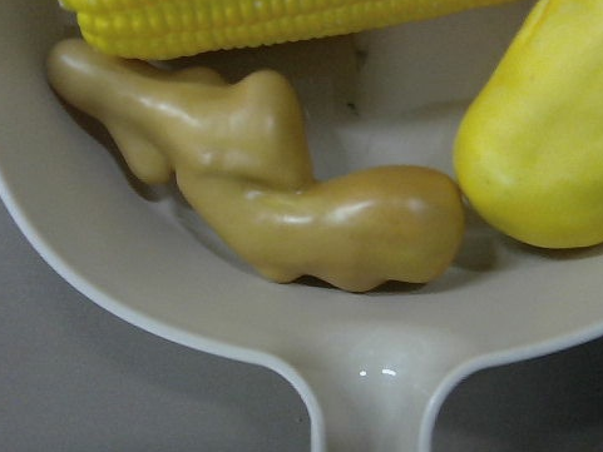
[request] From the camera's point of view, which is nearer: point (589, 110) or point (31, 390)?
[reply] point (589, 110)
[request] Give me the direct distance from point (31, 390) to point (341, 312). I need it in cm.
[reply] 13.4
[request] depth of point (341, 312)
I need it in cm.
[reply] 17.2
[request] What's the depth of point (510, 70) in this frame? I need it in cm.
[reply] 15.6
